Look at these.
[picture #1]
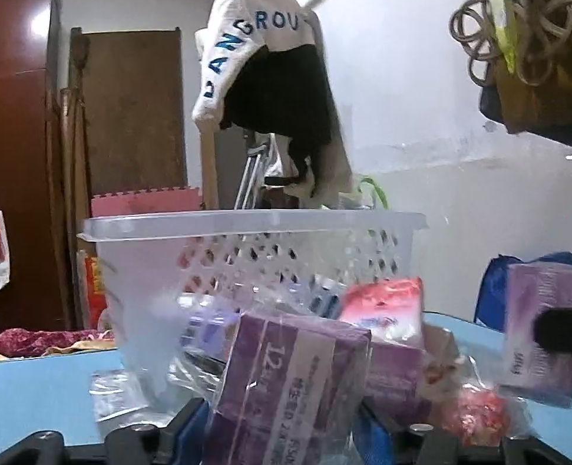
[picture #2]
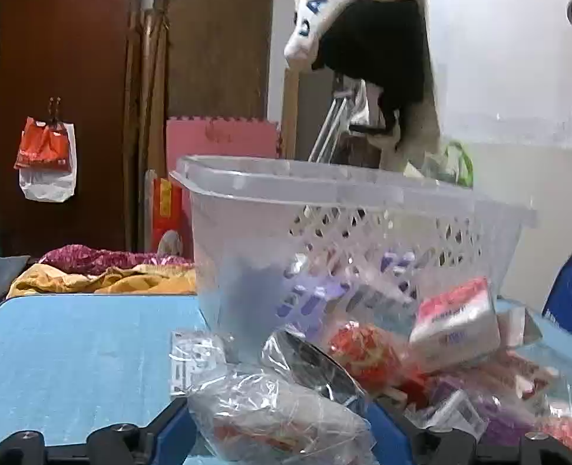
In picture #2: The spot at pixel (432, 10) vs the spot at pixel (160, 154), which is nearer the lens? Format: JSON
{"value": "spot at pixel (432, 10)"}
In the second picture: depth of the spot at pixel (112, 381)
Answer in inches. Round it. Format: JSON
{"value_in": 9}
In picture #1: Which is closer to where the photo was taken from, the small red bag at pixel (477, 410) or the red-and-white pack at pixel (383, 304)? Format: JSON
{"value": "small red bag"}
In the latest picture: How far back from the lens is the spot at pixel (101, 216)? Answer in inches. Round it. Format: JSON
{"value_in": 89}
